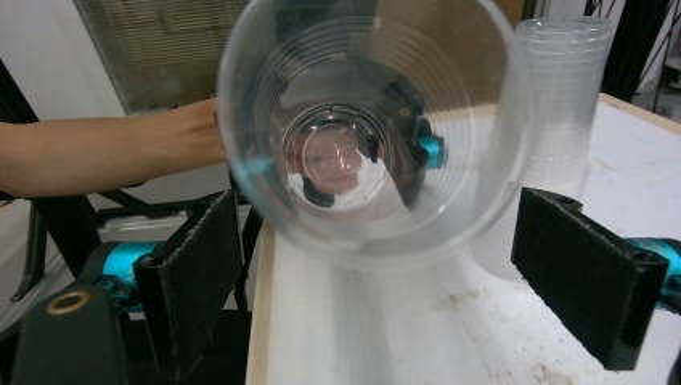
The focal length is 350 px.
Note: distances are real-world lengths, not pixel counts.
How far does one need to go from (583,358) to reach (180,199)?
162.3cm

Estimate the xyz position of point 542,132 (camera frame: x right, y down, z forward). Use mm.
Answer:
(127, -38, 218)

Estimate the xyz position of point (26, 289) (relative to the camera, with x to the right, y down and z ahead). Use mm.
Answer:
(-1061, 331, 1174)

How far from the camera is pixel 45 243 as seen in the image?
1267 mm

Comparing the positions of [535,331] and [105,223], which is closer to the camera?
[535,331]

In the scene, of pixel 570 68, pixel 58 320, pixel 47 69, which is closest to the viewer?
pixel 58 320

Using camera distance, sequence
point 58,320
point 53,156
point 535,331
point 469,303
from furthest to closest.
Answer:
point 53,156 → point 469,303 → point 535,331 → point 58,320

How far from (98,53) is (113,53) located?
0.094 meters

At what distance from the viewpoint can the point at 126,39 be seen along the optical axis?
7.558 ft

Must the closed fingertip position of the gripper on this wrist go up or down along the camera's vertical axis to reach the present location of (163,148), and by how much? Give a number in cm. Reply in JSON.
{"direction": "up", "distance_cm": 5.1}

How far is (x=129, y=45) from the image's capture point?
7.640ft

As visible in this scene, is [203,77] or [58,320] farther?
[203,77]

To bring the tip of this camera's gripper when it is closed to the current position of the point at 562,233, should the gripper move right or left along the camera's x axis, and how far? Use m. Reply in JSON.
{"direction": "right", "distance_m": 0.043}

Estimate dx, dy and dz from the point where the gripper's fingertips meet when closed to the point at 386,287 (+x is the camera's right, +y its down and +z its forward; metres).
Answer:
(0.028, 0.071, 0.168)

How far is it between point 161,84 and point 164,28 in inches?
15.17

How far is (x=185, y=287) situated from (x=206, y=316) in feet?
0.039

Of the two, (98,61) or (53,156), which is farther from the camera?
(98,61)

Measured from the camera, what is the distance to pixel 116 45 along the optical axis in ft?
7.604

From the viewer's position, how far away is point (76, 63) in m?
2.298

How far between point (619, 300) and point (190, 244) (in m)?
0.085

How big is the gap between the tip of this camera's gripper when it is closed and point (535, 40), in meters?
0.165

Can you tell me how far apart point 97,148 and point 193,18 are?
7.701 feet

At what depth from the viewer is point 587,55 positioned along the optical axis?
19.2cm

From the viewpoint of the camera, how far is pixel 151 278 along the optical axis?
6.3 centimetres

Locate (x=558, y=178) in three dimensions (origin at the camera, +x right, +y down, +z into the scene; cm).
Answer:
(14.3, -0.9, 22.7)

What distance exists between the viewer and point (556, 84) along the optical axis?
202 mm

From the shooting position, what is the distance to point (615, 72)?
1094 mm
